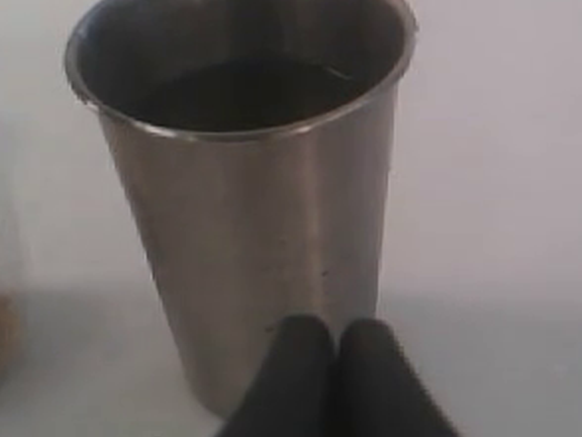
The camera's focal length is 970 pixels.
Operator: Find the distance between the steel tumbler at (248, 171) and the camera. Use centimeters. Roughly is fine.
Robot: 22cm
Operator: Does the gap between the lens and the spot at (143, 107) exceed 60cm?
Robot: no
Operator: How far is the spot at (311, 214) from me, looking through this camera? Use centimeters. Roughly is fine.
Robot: 24cm
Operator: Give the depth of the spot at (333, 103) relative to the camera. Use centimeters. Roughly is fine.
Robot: 29cm
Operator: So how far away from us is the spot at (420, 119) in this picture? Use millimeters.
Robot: 422mm
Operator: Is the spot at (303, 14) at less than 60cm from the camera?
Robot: yes
